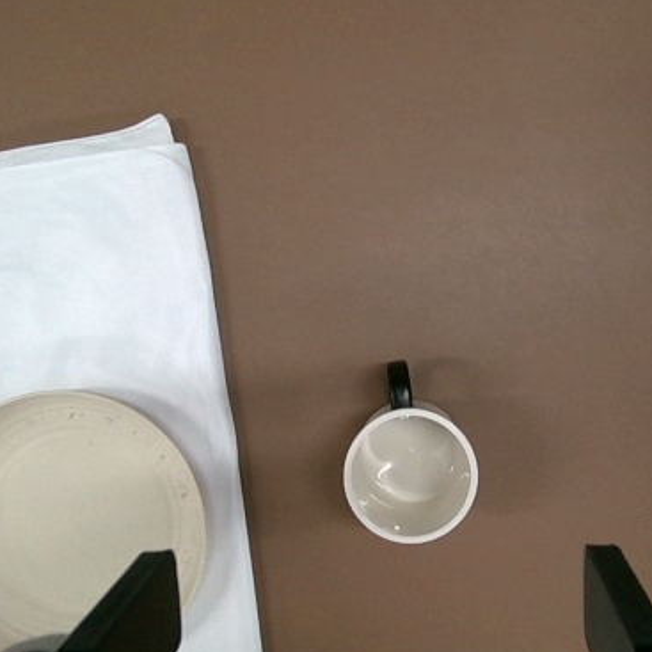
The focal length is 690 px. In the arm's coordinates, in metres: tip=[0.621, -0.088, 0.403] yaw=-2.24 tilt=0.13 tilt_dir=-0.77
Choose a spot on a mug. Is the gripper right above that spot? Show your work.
Mug: pixel (409, 466)
Going straight down, the gripper lands at: (402, 398)
Gap right in the picture ≈ 0.004 m
Gap up in the picture ≈ -0.063 m
Picture right, in the arm's axes = (cos(yaw), sin(yaw)) = (cos(-2.24), sin(-2.24)) = (-0.620, -0.784)
Picture up, in the arm's axes = (-sin(yaw), cos(yaw)) = (0.784, -0.620)
Move = gap right × picture right + gap up × picture up = 0.004 × (-0.620, -0.784) + (-0.063) × (0.784, -0.620) = (-0.052, 0.036) m
Goal = tip + move = (0.621, -0.088) + (-0.052, 0.036) = (0.569, -0.052) m
Distance to move = √((-0.052)² + 0.036²) = 0.063 m
Lined up (within 0.02 m)? 0.063 ≥ 0.02, so no
